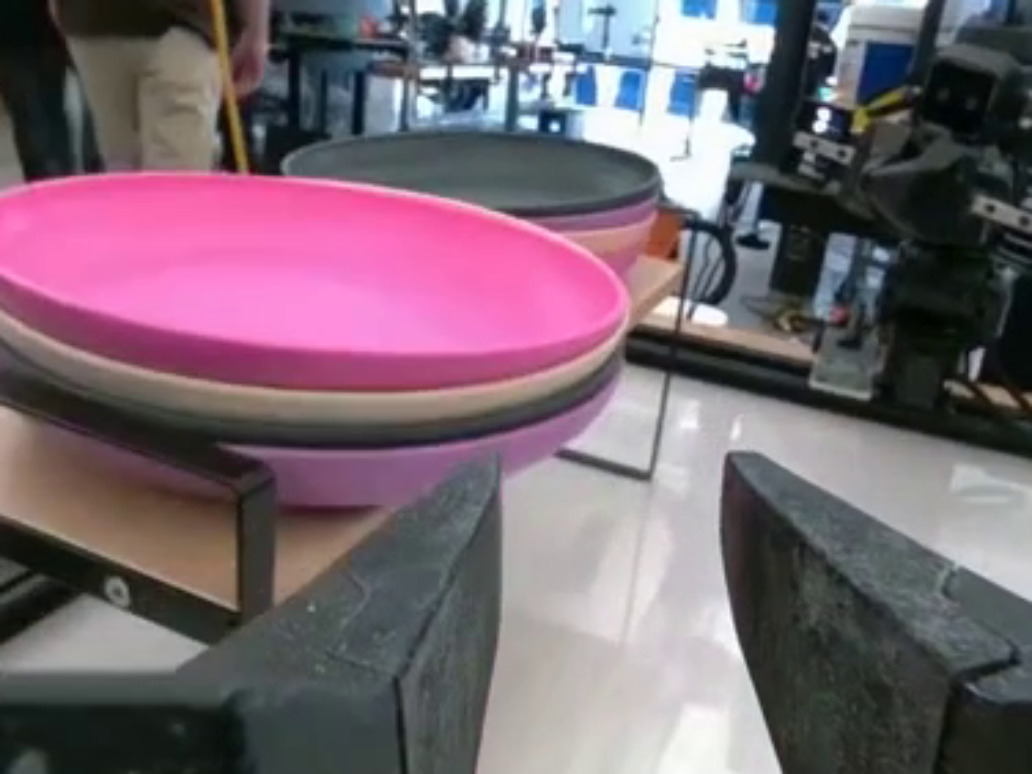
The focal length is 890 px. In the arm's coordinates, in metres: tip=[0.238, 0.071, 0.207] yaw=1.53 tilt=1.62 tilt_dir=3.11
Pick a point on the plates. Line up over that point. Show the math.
Plates: pixel (295, 284)
Where the gripper would land: below the picture
Offset right in the picture: about -0.103 m
Offset up in the picture: about 0.241 m
Picture right, in the arm's axes = (cos(yaw), sin(yaw)) = (cos(1.53), sin(1.53)) = (0.041, 0.999)
Picture up, in the arm's axes = (-sin(yaw), cos(yaw)) = (-0.999, 0.041)
Move = offset right * picture right + offset up * picture up = -0.103 * (0.041, 0.999) + 0.241 * (-0.999, 0.041) = (-0.245, -0.093) m
Target = tip + move = (0.238, 0.071) + (-0.245, -0.093) = (-0.007, -0.022) m
Length of the move = sqrt((-0.245)^2 + (-0.093)^2) = 0.262 m
Already lined up (within 0.02 m)? 0.262 >= 0.02, so no
